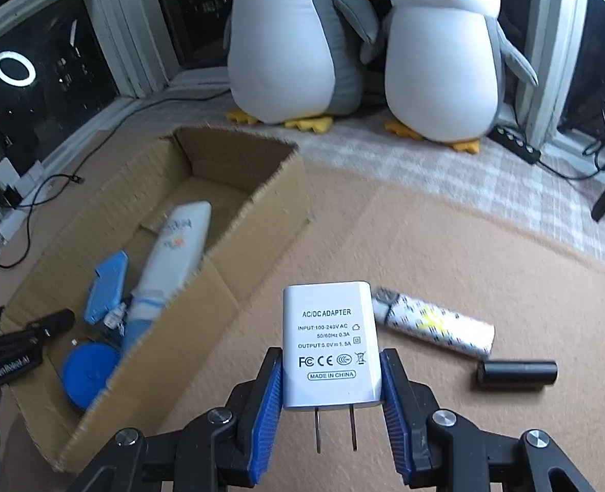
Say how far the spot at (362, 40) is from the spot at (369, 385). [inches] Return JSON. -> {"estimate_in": 13.6}
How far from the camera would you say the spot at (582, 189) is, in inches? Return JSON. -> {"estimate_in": 9.3}
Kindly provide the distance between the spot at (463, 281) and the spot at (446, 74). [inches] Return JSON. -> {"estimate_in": 7.3}
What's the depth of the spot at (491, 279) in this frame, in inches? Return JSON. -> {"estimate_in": 7.6}
